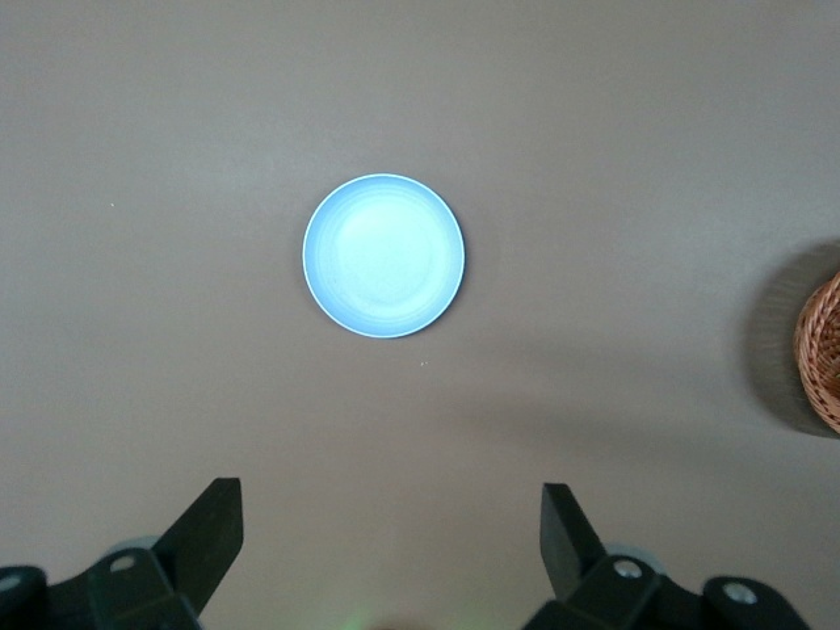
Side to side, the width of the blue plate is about 197 millimetres.
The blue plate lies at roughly 638 millimetres from the camera.
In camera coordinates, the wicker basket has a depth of 561 millimetres.
